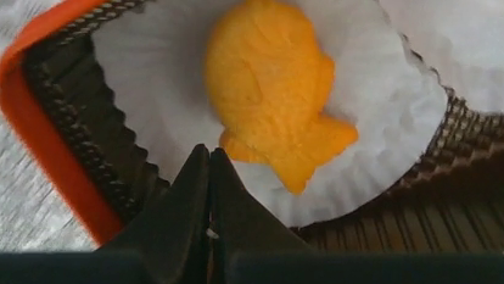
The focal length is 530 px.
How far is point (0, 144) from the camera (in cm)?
18.6
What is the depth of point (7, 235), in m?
0.202
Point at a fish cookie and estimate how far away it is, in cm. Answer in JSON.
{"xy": [270, 87], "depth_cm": 13.9}
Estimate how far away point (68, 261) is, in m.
0.034
